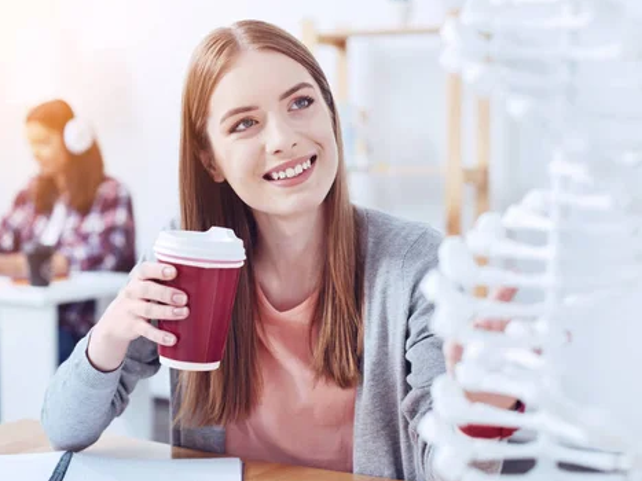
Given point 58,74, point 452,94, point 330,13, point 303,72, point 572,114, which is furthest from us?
point 58,74

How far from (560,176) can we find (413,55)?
8.34ft

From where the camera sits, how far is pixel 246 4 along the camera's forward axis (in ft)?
10.8

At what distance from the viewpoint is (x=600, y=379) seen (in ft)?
9.14

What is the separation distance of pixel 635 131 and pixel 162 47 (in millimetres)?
3109

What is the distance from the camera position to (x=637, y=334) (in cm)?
272

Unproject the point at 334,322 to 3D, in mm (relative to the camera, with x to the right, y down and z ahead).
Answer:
(19, 113, 1195)

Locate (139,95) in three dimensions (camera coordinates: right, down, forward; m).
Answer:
(-0.73, -0.58, 3.49)

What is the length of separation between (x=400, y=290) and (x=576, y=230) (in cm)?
65

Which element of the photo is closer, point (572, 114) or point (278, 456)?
point (572, 114)

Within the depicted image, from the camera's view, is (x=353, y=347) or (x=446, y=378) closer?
(x=446, y=378)

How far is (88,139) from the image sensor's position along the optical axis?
297cm

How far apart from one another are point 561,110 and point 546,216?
83mm

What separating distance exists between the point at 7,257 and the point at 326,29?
52.9 inches

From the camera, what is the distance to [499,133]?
2876 mm

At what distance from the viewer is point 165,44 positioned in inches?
135

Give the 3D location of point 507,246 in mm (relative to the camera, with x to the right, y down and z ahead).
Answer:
(112, 4, 518)

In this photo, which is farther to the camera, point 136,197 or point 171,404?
point 136,197

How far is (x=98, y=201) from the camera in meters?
2.82

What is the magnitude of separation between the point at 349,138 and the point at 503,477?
2298mm

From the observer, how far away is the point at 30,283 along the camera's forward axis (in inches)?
94.9

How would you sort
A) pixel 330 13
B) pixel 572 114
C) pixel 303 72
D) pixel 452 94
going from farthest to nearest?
1. pixel 330 13
2. pixel 452 94
3. pixel 303 72
4. pixel 572 114

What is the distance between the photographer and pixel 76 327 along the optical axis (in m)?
2.69
